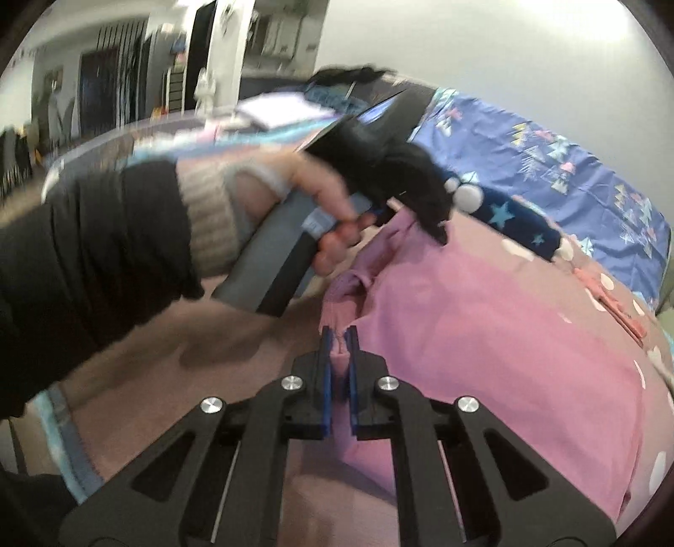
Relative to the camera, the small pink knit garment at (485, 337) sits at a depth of 7 in.
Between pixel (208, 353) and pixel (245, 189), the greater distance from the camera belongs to pixel (208, 353).
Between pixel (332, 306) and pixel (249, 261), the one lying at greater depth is pixel (332, 306).
